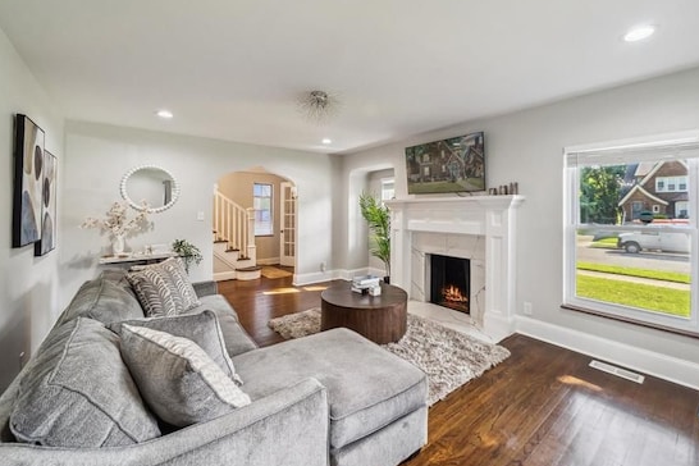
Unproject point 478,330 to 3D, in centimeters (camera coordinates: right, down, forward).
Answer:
(145, 109, 354)

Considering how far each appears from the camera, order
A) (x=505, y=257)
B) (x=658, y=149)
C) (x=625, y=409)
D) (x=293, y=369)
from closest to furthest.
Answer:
1. (x=293, y=369)
2. (x=625, y=409)
3. (x=658, y=149)
4. (x=505, y=257)

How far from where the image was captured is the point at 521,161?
3.34 m

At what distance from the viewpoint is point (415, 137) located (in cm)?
459

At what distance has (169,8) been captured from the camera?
71.3 inches

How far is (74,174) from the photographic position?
166 inches

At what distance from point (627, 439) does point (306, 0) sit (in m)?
3.07

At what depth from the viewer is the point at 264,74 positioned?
263cm

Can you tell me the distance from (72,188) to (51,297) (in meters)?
1.38

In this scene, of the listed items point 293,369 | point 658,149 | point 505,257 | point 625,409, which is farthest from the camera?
point 505,257

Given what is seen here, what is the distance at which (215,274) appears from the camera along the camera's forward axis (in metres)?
6.46

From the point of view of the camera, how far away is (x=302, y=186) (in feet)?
19.6

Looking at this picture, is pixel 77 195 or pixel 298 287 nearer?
pixel 77 195

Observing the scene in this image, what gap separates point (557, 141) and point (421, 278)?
95.2 inches

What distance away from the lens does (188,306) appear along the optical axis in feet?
8.23

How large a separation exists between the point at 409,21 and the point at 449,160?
238cm

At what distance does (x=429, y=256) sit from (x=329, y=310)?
2075mm

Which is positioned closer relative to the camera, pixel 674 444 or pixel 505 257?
pixel 674 444

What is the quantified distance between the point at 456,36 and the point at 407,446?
7.85ft

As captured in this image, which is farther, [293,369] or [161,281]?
[161,281]

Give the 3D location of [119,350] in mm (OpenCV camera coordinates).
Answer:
(-867, 444, 1290)

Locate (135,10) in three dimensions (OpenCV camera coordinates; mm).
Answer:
(-1190, -1245, 1845)

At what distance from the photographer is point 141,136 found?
4569 mm
